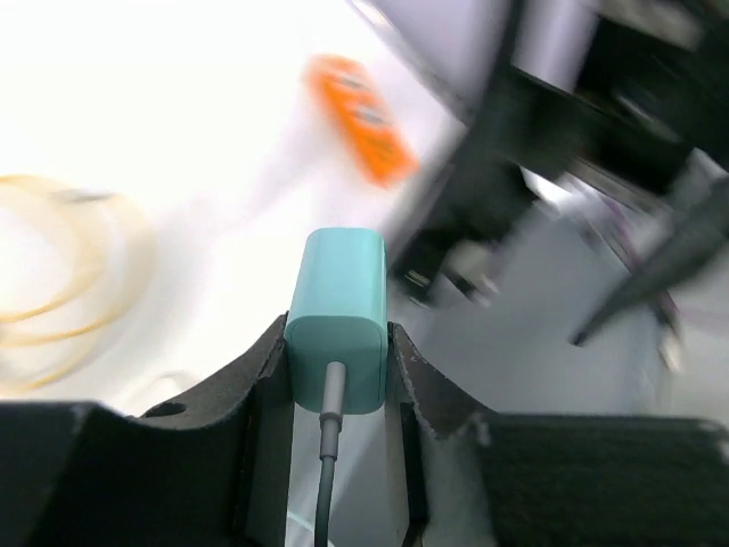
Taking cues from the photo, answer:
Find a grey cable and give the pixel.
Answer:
(327, 457)

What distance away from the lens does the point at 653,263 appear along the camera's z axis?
0.560 feet

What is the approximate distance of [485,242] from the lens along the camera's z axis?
48.3cm

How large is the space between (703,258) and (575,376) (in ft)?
1.775

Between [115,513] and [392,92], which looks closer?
[115,513]

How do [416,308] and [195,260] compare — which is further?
[416,308]

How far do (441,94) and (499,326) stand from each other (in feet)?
1.184

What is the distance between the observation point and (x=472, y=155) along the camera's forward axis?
22.3cm

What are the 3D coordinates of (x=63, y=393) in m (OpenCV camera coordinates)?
(-0.224, 0.087, 0.329)

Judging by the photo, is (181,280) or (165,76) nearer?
(181,280)

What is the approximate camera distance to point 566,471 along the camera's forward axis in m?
0.032

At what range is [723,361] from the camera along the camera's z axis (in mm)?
982

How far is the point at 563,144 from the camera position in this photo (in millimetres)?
221

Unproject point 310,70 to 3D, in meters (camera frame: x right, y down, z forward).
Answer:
(-0.064, -0.253, 0.544)

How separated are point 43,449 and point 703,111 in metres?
0.225

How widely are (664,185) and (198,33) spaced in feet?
1.533

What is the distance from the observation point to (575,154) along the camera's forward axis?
0.220 meters

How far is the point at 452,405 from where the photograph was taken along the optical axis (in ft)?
0.263

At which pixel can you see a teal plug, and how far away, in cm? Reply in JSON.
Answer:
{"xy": [336, 313], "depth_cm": 11.4}
